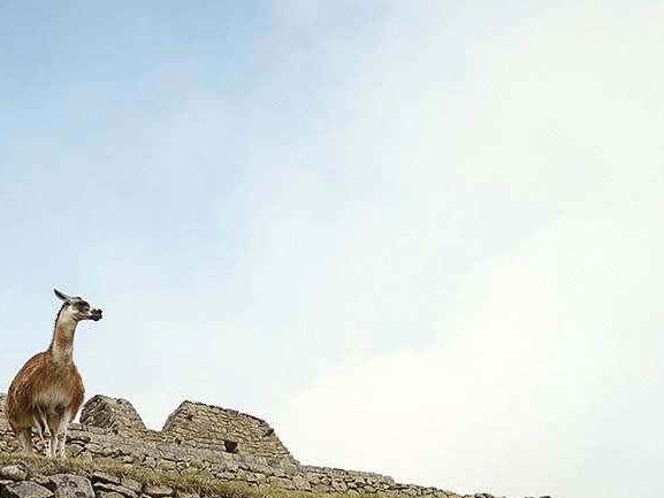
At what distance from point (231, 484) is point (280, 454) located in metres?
5.88

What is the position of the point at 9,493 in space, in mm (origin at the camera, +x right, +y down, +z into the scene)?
(-2467, 1876, 7705)

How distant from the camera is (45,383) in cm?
1021

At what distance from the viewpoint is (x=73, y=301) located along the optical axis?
10645 mm

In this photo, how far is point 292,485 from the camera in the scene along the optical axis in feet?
43.3

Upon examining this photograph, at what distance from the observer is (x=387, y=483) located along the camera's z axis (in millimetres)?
13994

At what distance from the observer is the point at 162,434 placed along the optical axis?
13.9 metres

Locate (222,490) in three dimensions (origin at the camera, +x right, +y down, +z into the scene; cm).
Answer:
(-95, 208, 875)

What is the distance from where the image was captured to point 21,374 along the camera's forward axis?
10488 mm

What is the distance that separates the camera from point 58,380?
404 inches

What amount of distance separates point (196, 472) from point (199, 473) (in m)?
0.09

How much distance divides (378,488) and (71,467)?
6196 millimetres

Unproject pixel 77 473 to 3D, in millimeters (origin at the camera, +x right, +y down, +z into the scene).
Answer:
(-2054, 1811, 8140)

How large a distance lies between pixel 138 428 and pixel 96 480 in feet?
18.0

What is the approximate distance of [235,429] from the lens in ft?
49.1

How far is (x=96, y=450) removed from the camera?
12177mm
